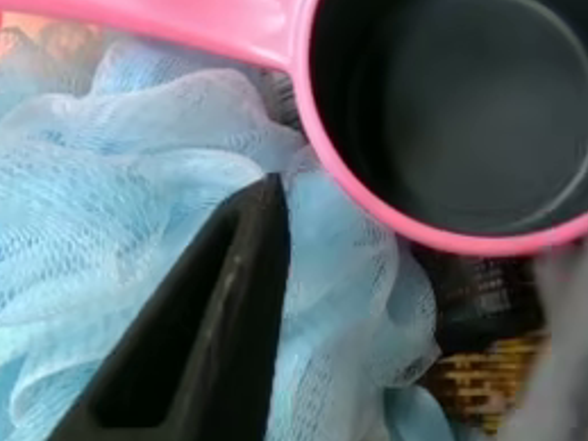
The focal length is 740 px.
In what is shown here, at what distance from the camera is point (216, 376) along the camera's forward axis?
0.084m

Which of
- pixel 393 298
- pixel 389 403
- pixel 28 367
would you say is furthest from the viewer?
pixel 389 403

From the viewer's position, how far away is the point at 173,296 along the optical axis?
9.7 cm

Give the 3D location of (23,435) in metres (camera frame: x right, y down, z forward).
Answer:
(-0.047, 0.038, 0.142)

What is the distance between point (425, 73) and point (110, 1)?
0.260 feet

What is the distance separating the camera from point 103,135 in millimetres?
155

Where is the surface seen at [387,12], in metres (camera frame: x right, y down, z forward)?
(0.025, -0.054, 0.189)

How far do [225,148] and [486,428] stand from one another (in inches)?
4.82

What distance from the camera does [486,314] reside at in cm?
22.2

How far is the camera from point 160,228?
0.474 ft

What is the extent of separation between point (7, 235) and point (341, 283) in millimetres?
63

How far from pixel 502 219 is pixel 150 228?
83 mm

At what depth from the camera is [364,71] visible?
19.2 cm

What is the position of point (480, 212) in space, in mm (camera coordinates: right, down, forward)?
(47, -2, 179)

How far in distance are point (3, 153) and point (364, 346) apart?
8.0 cm

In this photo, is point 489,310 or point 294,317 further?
point 489,310

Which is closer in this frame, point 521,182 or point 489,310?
point 521,182

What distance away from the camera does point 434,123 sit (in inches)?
7.45

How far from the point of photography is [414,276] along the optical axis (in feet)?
0.557

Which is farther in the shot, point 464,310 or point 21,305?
point 464,310

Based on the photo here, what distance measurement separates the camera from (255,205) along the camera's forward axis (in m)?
0.109

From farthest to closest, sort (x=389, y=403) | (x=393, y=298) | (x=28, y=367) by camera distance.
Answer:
(x=389, y=403) → (x=393, y=298) → (x=28, y=367)
